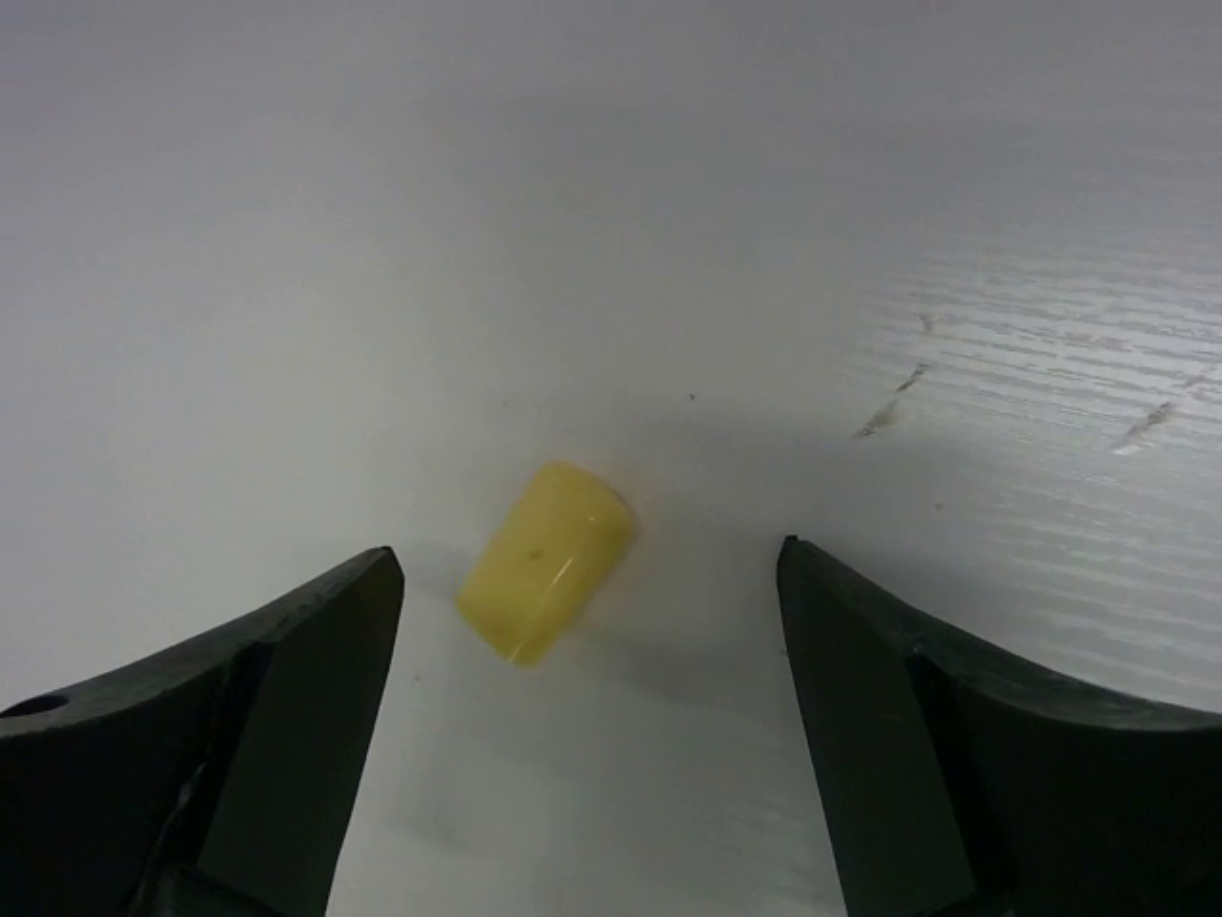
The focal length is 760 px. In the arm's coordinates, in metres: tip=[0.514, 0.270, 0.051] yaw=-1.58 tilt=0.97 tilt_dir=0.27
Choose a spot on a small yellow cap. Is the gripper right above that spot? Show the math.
Small yellow cap: pixel (547, 560)
Where the gripper would land: (599, 559)
Error right in the picture ≈ -0.010 m
Error up in the picture ≈ 0.000 m
Picture right, in the arm's axes = (cos(yaw), sin(yaw)) = (cos(-1.58), sin(-1.58)) = (-0.009, -1.000)
Picture up, in the arm's axes = (-sin(yaw), cos(yaw)) = (1.000, -0.009)
Move = error right · picture right + error up · picture up = -0.010 · (-0.009, -1.000) + 0.000 · (1.000, -0.009) = (0.000, 0.010) m
New position = tip + move = (0.514, 0.270) + (0.000, 0.010) = (0.514, 0.280) m
Distance to move = √(0.000² + 0.010²) = 0.010 m
Lined up (within 0.02 m)? 0.010 < 0.02, so yes
